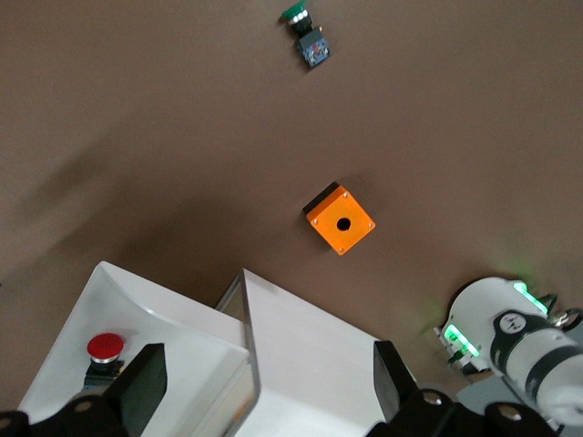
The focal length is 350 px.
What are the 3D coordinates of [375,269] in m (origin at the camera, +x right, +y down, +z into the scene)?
(0.151, 0.092, 0.650)

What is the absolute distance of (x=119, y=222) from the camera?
542mm

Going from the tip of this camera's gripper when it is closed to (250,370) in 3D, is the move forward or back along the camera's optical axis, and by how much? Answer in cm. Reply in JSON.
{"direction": "forward", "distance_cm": 23.7}

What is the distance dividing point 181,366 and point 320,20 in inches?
19.72

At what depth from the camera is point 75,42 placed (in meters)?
0.451

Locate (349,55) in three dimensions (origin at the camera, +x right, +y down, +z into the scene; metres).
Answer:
(0.081, -0.240, 0.511)

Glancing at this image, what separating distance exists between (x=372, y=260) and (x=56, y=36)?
1.891 ft

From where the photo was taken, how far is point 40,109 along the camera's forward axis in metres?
0.471

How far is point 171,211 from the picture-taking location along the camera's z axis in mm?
550

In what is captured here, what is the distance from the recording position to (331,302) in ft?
2.164

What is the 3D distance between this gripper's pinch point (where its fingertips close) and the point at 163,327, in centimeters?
31.1

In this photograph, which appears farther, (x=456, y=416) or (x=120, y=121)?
(x=120, y=121)

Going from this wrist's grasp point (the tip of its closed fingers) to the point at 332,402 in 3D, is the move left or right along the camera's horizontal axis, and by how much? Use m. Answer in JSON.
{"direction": "right", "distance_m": 0.055}

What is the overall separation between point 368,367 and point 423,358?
260 mm

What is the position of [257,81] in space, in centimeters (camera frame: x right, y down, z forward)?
(-5.2, -19.8, 50.3)

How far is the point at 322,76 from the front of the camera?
0.515 metres

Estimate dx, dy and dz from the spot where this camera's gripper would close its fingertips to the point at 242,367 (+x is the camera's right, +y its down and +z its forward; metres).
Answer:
(-0.049, 0.113, 0.248)

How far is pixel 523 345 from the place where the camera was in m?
0.551

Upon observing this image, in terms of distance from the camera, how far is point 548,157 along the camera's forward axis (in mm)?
625

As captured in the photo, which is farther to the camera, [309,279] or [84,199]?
[309,279]

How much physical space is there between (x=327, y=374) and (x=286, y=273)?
0.209 metres

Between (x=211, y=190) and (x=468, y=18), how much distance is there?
465 mm

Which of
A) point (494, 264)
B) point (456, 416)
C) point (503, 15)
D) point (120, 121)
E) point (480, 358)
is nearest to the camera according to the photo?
point (456, 416)

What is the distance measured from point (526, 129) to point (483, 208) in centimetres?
14.9

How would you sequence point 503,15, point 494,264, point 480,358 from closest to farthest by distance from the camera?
point 503,15 < point 480,358 < point 494,264

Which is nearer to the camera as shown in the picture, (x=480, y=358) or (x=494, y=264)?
(x=480, y=358)

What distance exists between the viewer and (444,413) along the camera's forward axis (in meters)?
0.097
